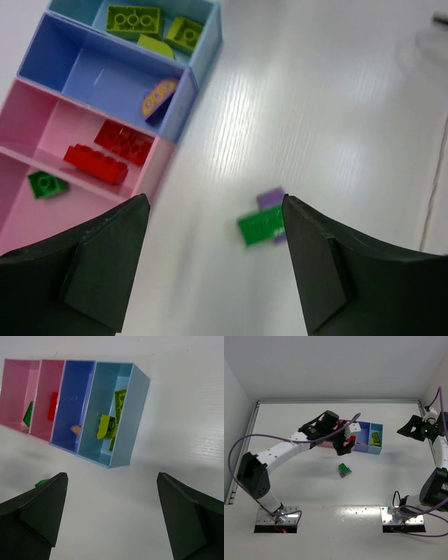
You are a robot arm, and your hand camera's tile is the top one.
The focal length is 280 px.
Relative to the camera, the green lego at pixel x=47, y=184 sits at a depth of 33.0 cm.
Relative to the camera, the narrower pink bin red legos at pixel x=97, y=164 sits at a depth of 31.1 cm.
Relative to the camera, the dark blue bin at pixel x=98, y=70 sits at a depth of 34.8 cm.
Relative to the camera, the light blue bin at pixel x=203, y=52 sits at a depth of 29.3 cm.
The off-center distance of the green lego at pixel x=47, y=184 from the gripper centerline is 21.0 cm to the left.
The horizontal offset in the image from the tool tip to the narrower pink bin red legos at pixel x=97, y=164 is 13.9 cm to the left.
